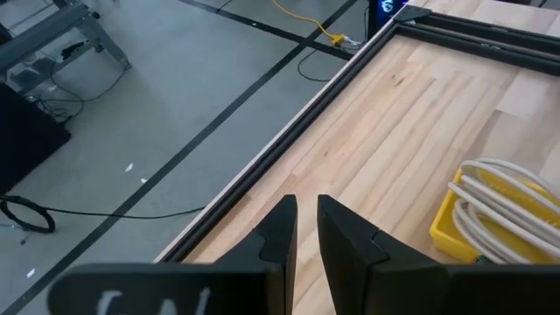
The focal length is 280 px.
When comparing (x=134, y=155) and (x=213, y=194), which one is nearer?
(x=213, y=194)

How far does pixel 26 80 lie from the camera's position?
7.144 ft

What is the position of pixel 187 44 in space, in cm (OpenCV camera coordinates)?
(-81.8, -100.1, 243.3)

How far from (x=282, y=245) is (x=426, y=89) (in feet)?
1.837

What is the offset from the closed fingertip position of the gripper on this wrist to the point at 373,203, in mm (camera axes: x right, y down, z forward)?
(129, 47, 324)

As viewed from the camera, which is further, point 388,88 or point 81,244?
point 81,244

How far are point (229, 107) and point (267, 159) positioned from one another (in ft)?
4.784

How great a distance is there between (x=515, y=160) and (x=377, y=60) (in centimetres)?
31.7

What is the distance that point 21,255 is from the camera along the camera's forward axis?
154.6 centimetres

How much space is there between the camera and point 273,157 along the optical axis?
512 millimetres

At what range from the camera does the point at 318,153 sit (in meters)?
0.504

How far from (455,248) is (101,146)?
2140mm

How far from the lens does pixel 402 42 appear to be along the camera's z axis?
61.9 centimetres

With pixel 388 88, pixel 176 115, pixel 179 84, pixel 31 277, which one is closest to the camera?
pixel 388 88

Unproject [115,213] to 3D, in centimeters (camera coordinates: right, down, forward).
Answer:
(-93.0, 30.1, 157.0)

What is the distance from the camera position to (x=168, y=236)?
4.687 ft

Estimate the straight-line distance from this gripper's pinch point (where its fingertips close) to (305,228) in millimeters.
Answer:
336

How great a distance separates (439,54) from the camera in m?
0.575

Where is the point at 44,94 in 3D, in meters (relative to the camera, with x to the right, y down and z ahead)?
(-2.031, -0.563, 2.387)

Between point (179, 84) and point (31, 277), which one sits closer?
point (31, 277)

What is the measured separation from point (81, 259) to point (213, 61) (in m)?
1.579

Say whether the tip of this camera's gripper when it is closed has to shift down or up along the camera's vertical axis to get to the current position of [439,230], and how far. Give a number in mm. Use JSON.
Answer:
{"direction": "down", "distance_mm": 65}

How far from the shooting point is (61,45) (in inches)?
101.89

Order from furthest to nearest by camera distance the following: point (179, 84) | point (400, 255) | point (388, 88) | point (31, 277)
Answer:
point (179, 84) → point (31, 277) → point (388, 88) → point (400, 255)

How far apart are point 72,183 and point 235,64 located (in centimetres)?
135.9

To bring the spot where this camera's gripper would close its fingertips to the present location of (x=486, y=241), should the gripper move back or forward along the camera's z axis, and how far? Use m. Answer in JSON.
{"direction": "forward", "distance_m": 0.174}

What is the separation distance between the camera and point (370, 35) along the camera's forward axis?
52.01 inches
